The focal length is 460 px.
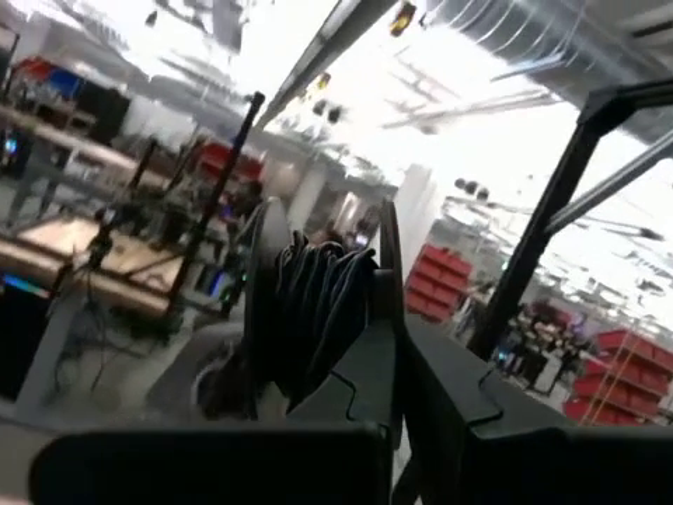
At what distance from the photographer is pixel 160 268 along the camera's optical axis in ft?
7.773

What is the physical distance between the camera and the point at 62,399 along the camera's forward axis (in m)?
2.290

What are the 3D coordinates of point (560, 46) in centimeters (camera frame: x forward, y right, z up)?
(240.9, 121.8, 111.8)

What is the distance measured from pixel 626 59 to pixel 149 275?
9.223 feet

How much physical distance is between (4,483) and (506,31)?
120.88 inches

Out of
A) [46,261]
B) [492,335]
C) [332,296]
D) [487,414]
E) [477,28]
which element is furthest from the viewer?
[477,28]

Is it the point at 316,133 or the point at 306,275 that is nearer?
the point at 306,275

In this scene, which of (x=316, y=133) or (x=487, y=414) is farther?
(x=316, y=133)

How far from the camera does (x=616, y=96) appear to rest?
0.649 meters

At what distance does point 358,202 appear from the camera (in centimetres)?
561.5

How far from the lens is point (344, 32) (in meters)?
2.493

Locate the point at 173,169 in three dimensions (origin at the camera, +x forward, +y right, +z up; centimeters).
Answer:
(346.6, -122.5, 62.6)

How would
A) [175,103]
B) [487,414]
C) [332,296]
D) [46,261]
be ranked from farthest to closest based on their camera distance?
1. [175,103]
2. [46,261]
3. [332,296]
4. [487,414]

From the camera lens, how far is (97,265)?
2.060 meters

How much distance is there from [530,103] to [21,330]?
3.691 m

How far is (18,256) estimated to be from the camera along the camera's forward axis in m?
1.850

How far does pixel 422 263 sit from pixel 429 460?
208.23 inches

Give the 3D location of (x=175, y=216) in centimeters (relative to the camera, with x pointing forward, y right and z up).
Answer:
(311.5, -108.2, 24.1)

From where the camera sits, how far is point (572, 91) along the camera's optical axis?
2.671 m

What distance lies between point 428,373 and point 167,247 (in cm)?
289.8

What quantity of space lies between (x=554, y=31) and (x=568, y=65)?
0.697 ft

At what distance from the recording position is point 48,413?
2.156 m

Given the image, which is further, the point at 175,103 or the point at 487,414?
the point at 175,103
